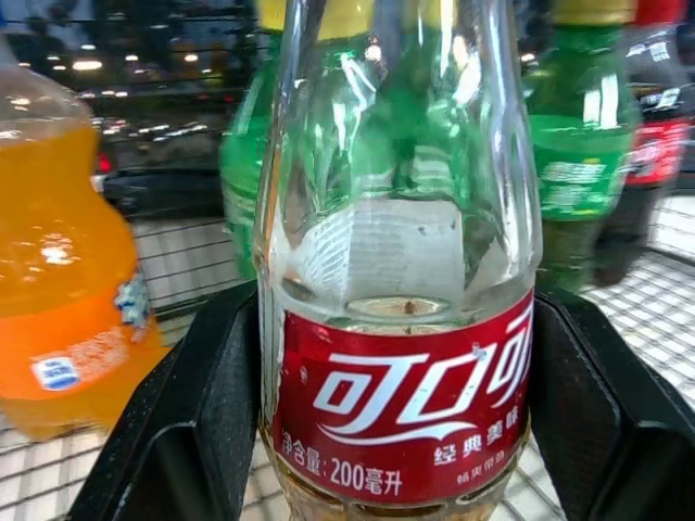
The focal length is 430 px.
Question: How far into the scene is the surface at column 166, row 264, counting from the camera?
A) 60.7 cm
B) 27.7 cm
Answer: B

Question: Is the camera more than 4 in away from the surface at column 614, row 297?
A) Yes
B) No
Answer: A

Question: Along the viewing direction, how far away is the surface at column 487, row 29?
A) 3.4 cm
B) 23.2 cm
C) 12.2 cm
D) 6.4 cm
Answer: D

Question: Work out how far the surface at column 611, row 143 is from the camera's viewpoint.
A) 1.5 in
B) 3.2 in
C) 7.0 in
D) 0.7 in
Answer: C

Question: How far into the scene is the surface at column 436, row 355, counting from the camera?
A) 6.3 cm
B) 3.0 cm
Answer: A

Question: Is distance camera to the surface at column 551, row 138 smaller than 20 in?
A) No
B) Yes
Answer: B

